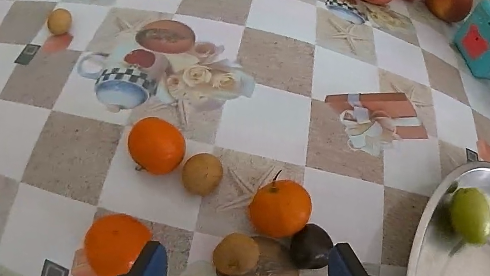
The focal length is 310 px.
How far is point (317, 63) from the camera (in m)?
0.25
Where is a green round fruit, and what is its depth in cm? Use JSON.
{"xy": [470, 213], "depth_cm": 18.4}
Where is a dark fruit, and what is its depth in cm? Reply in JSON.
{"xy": [309, 247], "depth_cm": 17.0}
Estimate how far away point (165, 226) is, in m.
0.18
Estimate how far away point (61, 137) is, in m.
0.19
